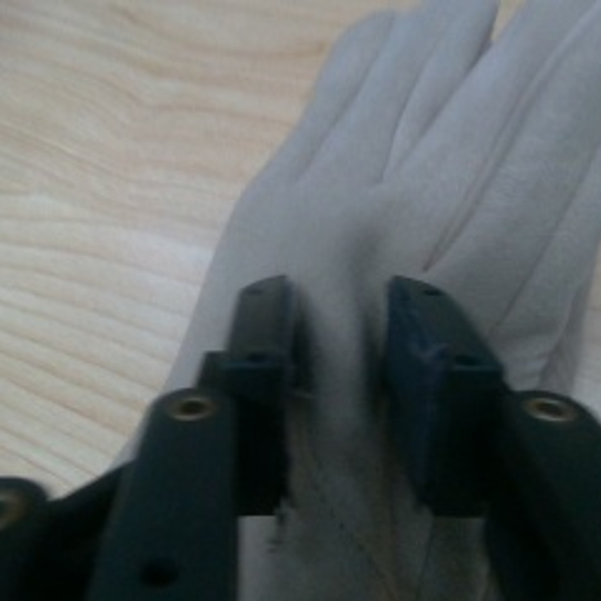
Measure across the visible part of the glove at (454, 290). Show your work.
Physical span ≈ 9.3 cm
Edges: (236, 210), (576, 336)
Apparent span = √((576 - 236)² + (336 - 210)²) = 363 px
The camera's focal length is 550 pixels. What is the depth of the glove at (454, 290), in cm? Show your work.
Distance = focal length × physical span / apparent span = 550 × 9.3 / 363 = 14.1 cm
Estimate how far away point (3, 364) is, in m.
0.15
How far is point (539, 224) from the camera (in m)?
0.12
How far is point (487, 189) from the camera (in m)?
0.13
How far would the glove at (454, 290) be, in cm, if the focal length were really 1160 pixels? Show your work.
Distance = focal length × physical span / apparent span = 1160 × 9.3 / 363 = 29.7 cm
